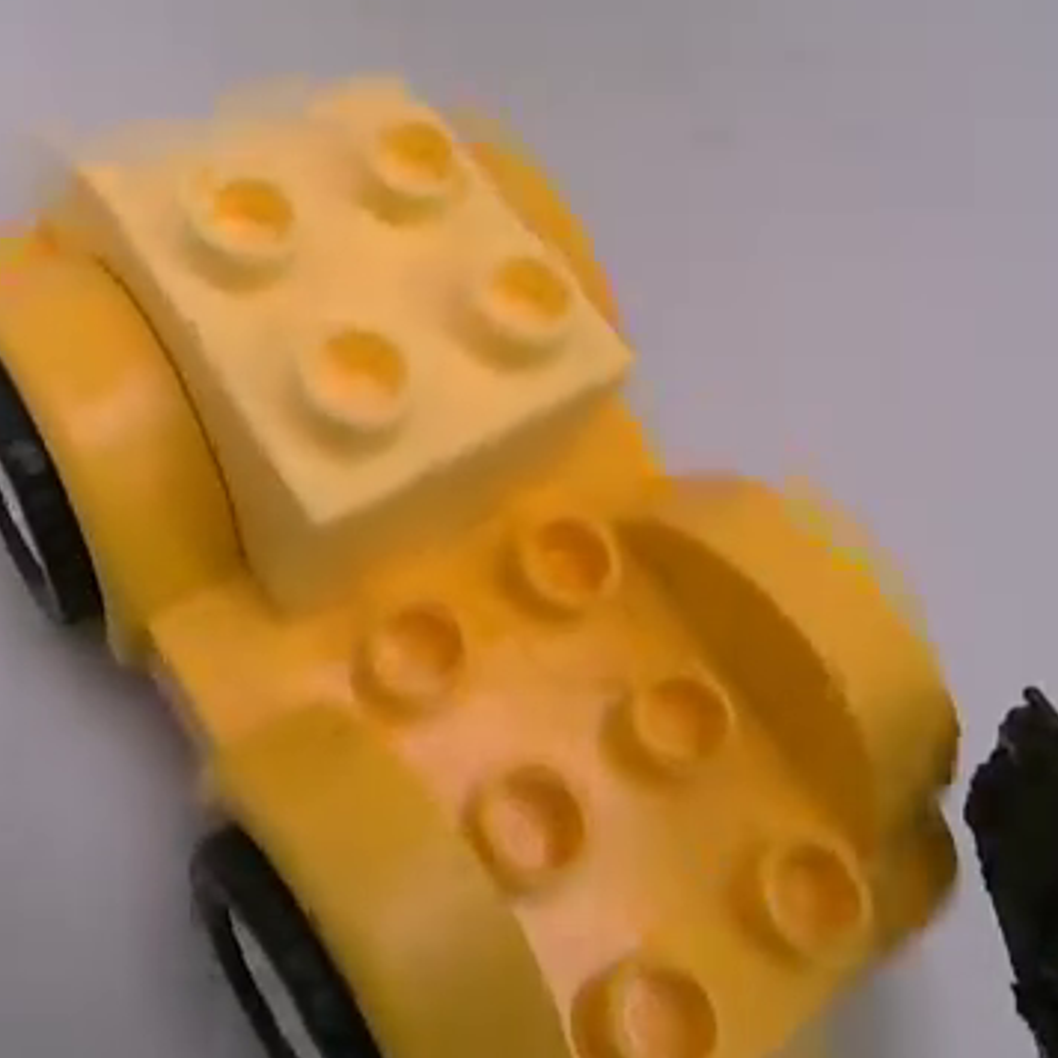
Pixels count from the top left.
Q1. Determine whether the paler yellow block is narrower than 5 centimeters. Reply YES or NO.
A1. YES

